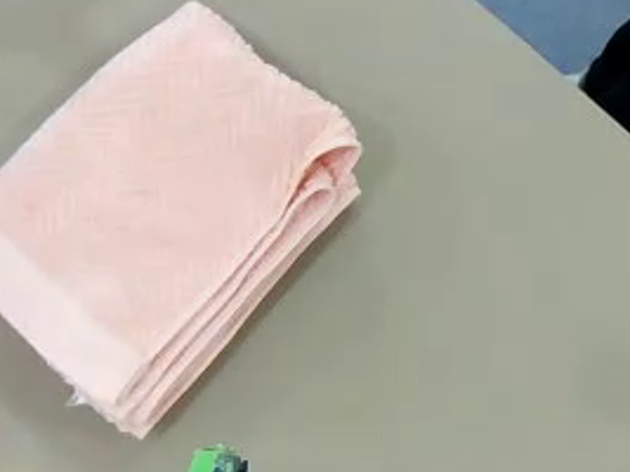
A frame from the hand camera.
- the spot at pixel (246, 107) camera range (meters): 0.591
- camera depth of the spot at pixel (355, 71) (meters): 0.675
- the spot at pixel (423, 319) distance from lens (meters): 0.628
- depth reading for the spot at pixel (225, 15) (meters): 0.683
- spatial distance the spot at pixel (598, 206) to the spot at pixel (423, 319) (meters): 0.170
